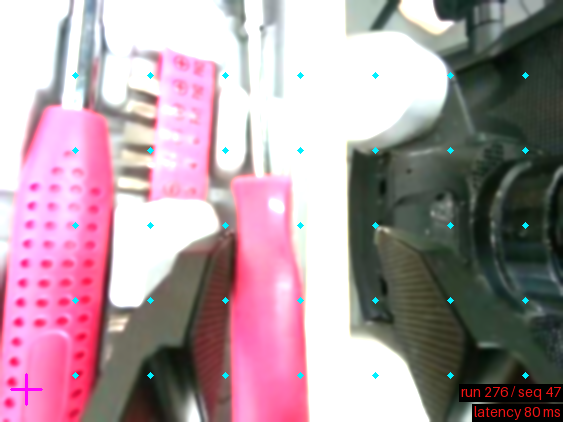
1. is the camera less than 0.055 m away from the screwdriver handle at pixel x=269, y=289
no
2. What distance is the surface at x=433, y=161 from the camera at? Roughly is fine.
Its depth is about 0.23 m.
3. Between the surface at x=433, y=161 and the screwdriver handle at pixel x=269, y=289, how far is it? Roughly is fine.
It comes to 0.18 m.
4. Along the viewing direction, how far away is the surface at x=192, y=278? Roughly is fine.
0.08 m or so.
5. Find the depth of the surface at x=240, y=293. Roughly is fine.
I'd estimate 0.10 m.
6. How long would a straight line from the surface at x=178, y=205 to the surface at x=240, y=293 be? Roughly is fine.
0.03 m
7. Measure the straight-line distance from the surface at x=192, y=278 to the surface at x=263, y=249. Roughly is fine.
Approximately 0.03 m.
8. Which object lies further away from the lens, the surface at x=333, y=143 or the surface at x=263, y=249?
It's the surface at x=333, y=143.
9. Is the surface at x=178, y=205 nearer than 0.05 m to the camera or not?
no
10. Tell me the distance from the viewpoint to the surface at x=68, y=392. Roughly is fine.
Maybe 0.09 m.
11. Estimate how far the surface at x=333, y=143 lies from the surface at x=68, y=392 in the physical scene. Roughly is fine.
It comes to 0.13 m.
